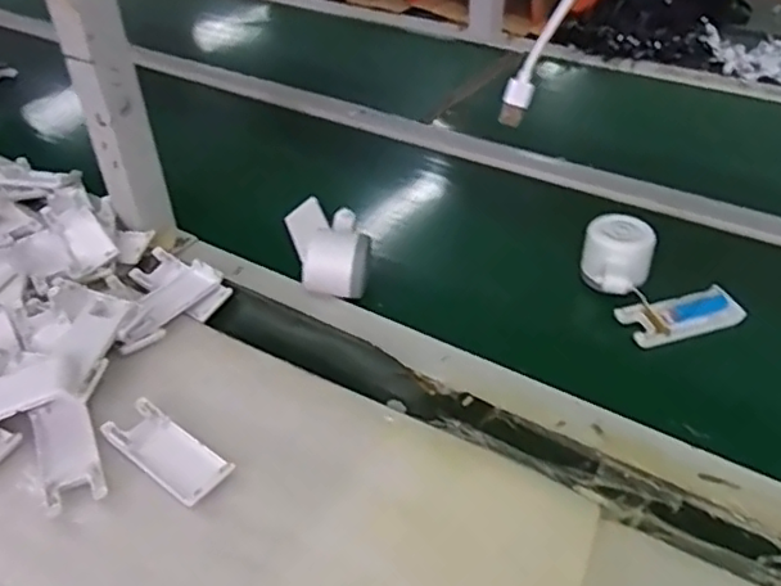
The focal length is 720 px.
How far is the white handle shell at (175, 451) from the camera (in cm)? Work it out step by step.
Endpoints: (106, 421), (201, 499)
Actual size ≈ 8.6 cm
Size in pixels = √((201 − 106)² + (499 − 421)²) = 123 px
Distance from the camera = focal length × actual size / size in pixels = 720 × 8.6 / 123 = 50.3 cm
